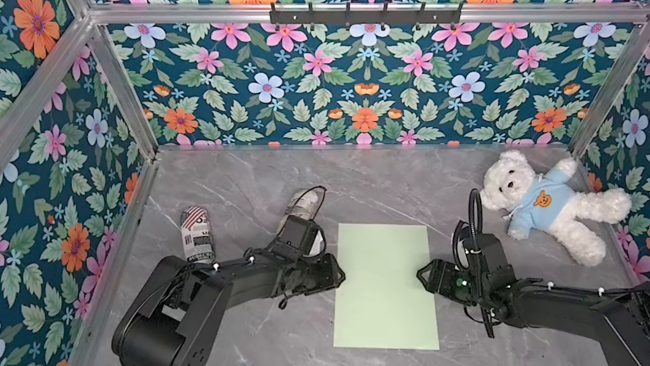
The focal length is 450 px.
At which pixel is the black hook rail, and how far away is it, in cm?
(310, 17), 93.6 cm
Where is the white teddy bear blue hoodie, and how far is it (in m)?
(531, 199), 1.025 m
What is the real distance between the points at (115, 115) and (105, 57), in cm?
15.6
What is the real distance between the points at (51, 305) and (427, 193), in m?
0.86
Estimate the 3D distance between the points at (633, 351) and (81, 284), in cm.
100.8
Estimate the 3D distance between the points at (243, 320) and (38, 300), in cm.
38.1
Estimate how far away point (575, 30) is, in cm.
99.8
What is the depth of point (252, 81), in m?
1.10
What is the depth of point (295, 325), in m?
0.92
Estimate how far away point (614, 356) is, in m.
0.49
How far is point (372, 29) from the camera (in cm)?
99.5
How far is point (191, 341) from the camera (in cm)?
48.4
